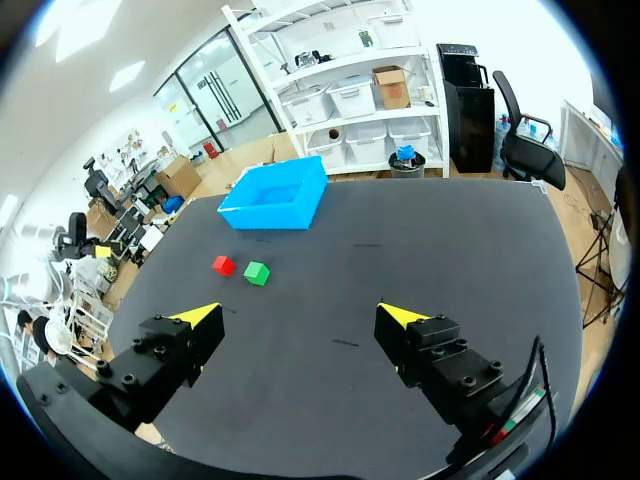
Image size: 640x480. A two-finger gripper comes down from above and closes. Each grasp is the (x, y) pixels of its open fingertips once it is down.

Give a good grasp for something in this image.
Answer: [[248, 293], [268, 260]]

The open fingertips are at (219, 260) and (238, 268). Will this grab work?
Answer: Yes

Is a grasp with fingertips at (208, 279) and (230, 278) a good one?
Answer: No

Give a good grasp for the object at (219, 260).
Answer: [[213, 273], [236, 270]]

